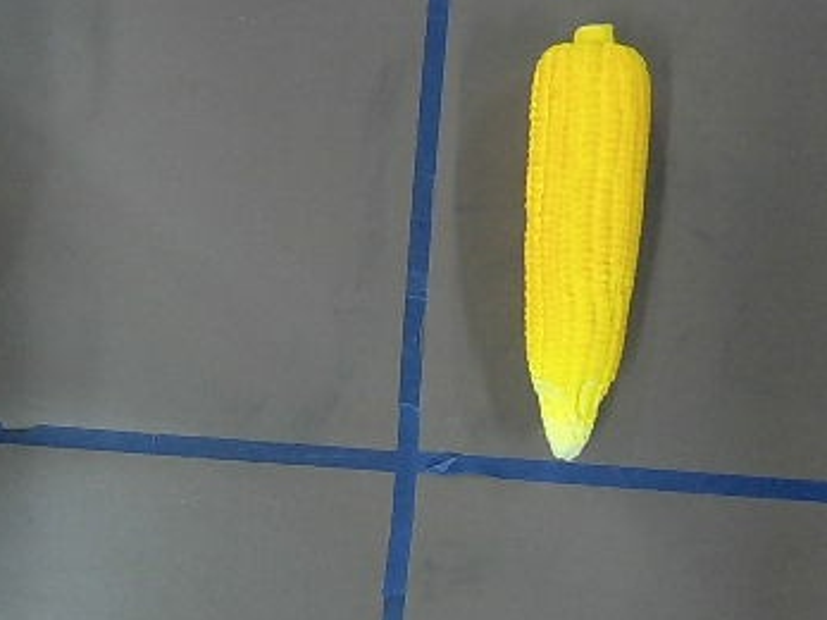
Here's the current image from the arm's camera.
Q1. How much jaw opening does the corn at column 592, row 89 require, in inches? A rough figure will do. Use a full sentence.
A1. The breadth of the corn at column 592, row 89 is about 2 inches.

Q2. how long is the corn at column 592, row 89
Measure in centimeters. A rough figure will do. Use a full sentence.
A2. The real-world length of the corn at column 592, row 89 comes to approximately 19 centimeters.

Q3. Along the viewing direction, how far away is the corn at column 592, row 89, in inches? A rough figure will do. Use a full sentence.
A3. From the lens, the corn at column 592, row 89 is about 19 inches away.

